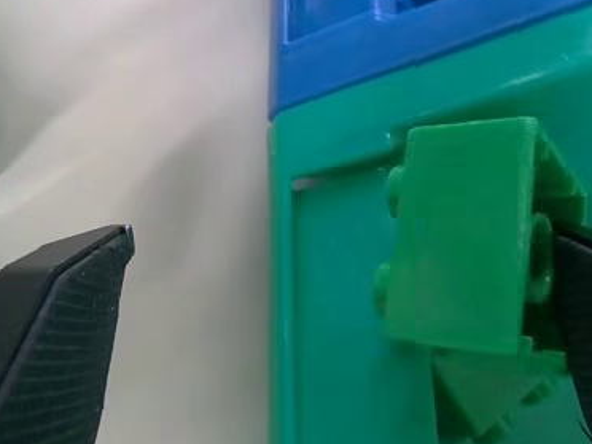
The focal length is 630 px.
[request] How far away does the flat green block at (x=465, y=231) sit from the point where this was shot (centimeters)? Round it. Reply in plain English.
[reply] Roughly 9 centimeters.
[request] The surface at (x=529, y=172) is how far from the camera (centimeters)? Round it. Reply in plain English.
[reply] 8 centimeters from the camera.
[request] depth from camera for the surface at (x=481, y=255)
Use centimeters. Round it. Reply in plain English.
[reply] About 8 centimeters from the camera.
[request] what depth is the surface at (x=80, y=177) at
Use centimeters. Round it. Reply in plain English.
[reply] Depth: 15 centimeters.
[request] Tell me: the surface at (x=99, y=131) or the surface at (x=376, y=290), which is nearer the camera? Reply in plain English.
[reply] The surface at (x=376, y=290), by the look of it.
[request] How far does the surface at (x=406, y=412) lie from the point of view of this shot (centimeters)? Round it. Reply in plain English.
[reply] 10 centimeters from the camera.
